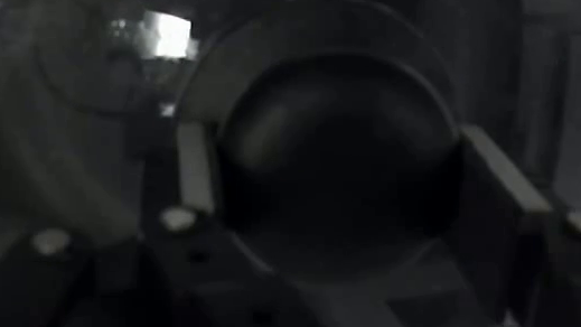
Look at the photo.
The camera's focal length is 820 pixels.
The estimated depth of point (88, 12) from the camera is 194 mm.
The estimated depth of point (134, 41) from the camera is 198 mm.
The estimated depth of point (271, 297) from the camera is 103 mm.
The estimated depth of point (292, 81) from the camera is 153 mm.
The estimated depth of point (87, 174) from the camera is 206 mm.
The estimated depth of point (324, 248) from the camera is 157 mm.
